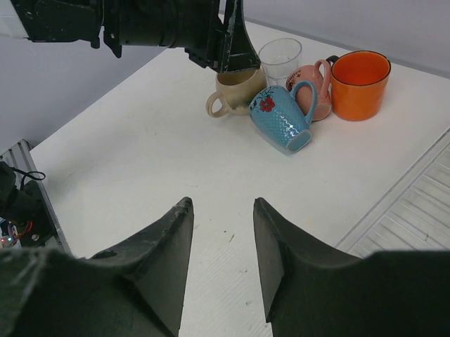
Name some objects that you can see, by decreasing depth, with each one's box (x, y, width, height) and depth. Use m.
clear glass cup: [259, 38, 43, 49]; 0.560 m
pink mug: [286, 60, 46, 61]; 0.490 m
orange mug: [327, 51, 65, 70]; 0.486 m
blue mug: [250, 81, 67, 71]; 0.456 m
white dish rack: [336, 129, 114, 128]; 0.372 m

